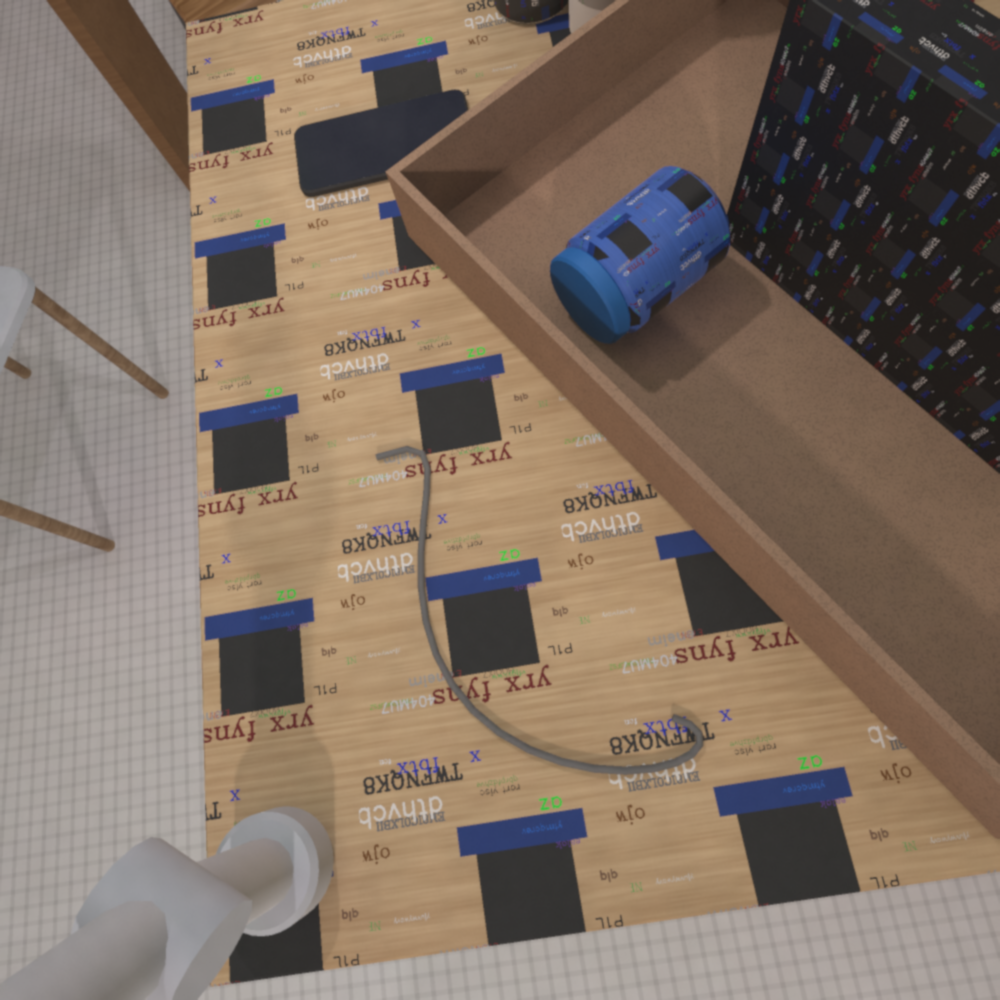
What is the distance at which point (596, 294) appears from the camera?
0.480 m

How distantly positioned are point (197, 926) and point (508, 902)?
0.669 ft

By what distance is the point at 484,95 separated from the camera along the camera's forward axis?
634mm

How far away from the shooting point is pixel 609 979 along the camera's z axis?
122.7 cm

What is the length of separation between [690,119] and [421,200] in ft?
0.847

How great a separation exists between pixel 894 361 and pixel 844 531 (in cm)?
12.6

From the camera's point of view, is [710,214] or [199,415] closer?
[710,214]

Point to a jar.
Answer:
[641, 254]

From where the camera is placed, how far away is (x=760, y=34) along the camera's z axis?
61.6 cm

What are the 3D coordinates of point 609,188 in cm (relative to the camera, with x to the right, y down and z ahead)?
(9.2, -26.2, 58.6)

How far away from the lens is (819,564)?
47.8 centimetres

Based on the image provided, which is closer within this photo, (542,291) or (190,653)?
(542,291)

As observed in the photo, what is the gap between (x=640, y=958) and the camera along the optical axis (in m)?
1.231

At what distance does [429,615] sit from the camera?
0.501m

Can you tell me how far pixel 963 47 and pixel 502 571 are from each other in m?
0.391

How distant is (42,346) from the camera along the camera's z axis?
1756 millimetres

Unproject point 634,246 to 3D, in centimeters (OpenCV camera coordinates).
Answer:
(9.1, -17.2, 47.4)

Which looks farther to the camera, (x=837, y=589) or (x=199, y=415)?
(x=199, y=415)
